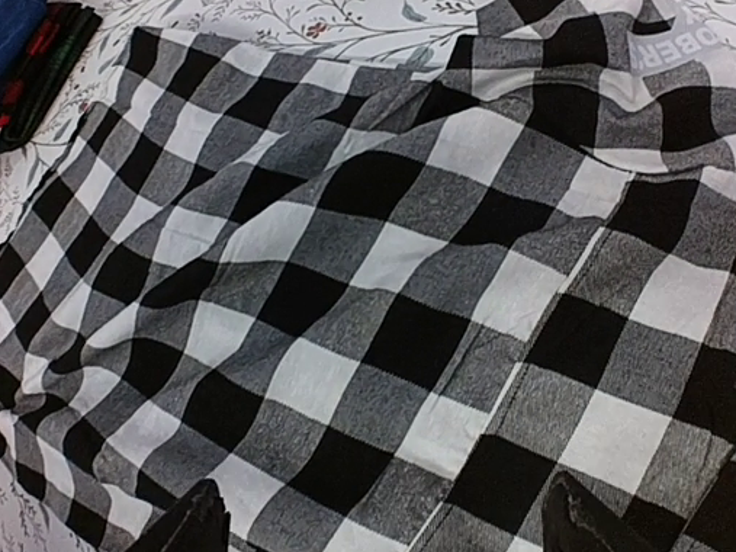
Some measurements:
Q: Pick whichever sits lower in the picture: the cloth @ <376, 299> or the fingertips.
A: the fingertips
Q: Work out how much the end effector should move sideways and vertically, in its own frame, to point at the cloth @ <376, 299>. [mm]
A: left by 1 millimetre; down by 46 millimetres
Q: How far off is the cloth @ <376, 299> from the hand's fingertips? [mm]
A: 166 millimetres
